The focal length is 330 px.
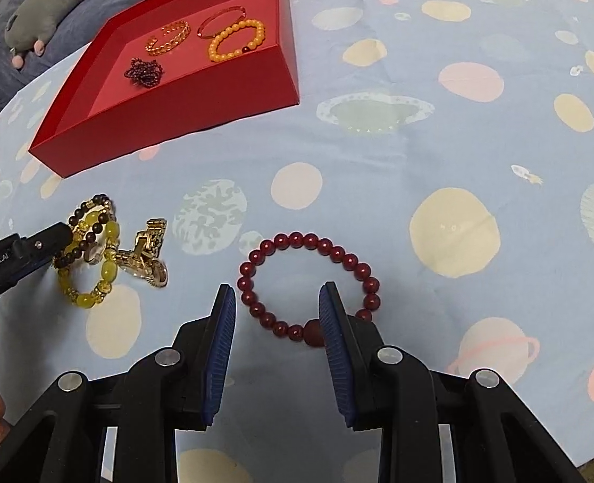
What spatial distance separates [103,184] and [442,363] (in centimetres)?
26.2

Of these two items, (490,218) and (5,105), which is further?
(5,105)

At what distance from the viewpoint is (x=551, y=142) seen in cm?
14.9

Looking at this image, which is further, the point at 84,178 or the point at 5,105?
the point at 5,105

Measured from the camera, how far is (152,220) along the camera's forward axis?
0.644ft

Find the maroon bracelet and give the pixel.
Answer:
(309,282)

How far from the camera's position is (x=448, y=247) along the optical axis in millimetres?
147

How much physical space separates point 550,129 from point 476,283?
116 mm

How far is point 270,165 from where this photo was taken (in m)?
0.193

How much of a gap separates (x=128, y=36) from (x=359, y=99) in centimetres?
35.6

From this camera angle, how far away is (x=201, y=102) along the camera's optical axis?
0.198 m

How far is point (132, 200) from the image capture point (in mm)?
214

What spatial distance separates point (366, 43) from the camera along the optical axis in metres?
0.219

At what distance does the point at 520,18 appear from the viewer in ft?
0.639

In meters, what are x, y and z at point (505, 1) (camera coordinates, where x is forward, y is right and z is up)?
(0.209, 0.212, 0.226)

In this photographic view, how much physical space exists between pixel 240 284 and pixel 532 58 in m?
0.263

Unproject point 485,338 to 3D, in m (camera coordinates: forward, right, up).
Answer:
(0.125, 0.084, -0.044)

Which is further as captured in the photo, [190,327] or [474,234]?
[474,234]
